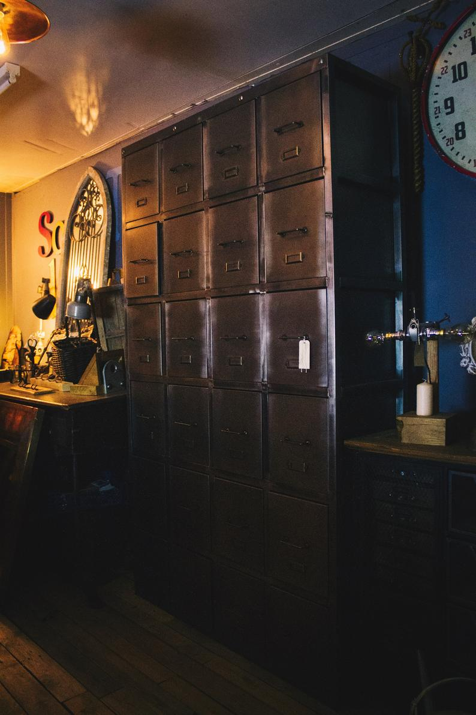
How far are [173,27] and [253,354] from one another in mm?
1684

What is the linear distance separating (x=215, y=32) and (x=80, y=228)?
2325 mm

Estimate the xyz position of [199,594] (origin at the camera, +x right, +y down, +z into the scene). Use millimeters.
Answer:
(-190, 1165, 2875)

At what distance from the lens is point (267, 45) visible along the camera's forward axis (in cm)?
304

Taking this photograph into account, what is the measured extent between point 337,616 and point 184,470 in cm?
103

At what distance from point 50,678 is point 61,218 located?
153 inches

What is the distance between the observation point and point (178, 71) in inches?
132

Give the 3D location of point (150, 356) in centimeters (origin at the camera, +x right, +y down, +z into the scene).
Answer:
(-46, 0, 310)

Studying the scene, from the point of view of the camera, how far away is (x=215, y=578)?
278 cm

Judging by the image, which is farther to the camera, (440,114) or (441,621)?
(440,114)

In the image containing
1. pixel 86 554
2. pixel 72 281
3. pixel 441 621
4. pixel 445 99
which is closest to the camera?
pixel 441 621

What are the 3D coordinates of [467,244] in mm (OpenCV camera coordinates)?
(956, -469, 2430)

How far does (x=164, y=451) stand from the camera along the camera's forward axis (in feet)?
10.00

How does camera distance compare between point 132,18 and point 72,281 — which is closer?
point 132,18

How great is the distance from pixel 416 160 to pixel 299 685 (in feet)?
7.42

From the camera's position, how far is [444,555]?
2.06m

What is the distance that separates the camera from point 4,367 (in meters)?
5.68

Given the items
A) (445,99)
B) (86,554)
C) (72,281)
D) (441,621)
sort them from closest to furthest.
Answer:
1. (441,621)
2. (445,99)
3. (86,554)
4. (72,281)

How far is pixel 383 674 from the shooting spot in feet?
7.36

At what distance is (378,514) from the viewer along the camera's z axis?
2.25 metres

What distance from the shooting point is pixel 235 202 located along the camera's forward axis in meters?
2.59

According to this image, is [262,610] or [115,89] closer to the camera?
[262,610]

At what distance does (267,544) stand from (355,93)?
75.2 inches
